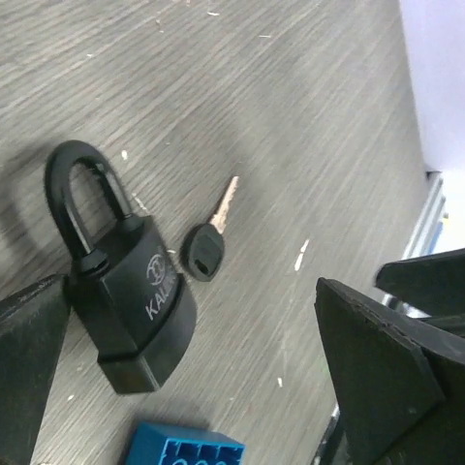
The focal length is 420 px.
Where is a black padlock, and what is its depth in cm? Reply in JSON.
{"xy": [129, 297], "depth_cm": 15.1}
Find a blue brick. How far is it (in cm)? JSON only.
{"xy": [167, 445], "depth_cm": 18.1}
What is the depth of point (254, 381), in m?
0.265
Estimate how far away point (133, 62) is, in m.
0.180
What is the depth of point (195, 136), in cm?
21.1
